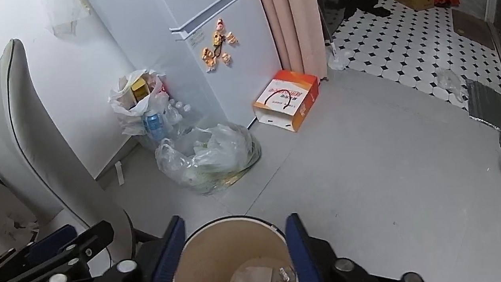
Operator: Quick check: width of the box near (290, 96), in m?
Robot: around 0.221 metres
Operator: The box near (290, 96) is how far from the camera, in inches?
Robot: around 40.3 inches
